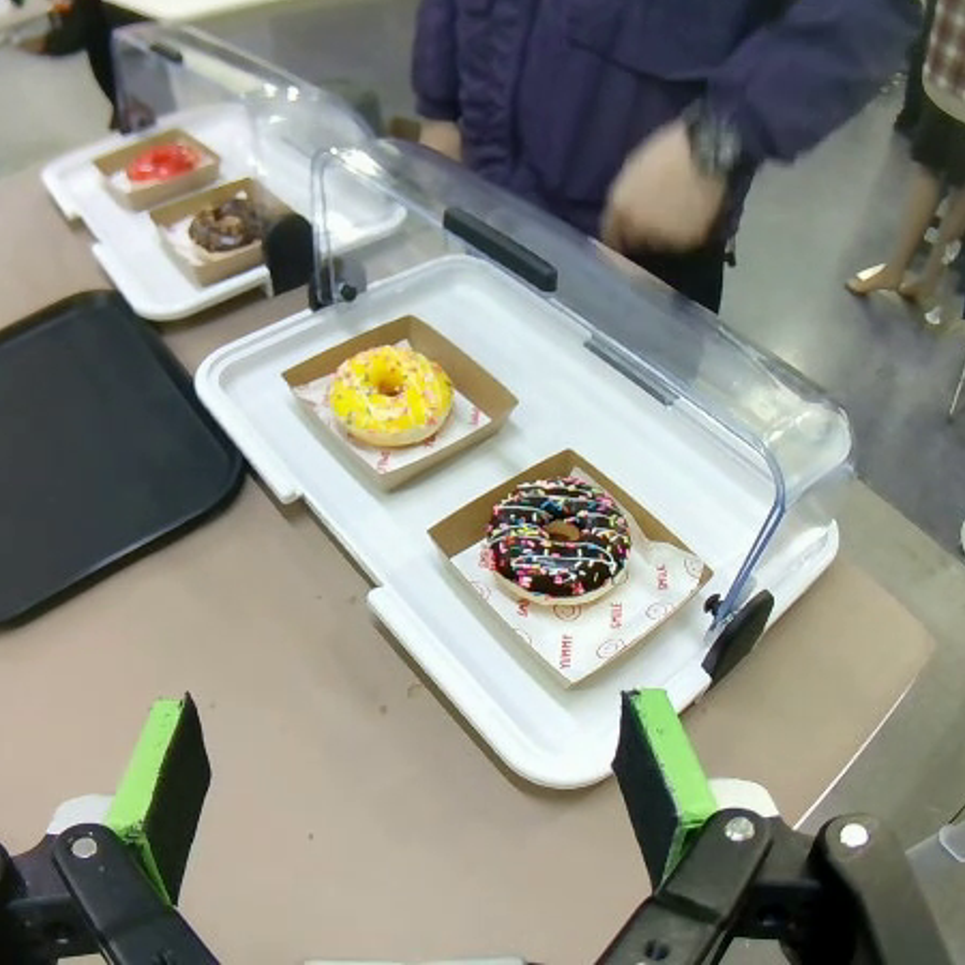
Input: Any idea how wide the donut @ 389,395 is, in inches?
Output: 3.6
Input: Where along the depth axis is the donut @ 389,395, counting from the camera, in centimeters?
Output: 60.5
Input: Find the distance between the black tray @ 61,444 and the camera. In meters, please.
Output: 0.585
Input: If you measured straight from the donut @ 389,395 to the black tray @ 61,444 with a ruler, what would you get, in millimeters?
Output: 278
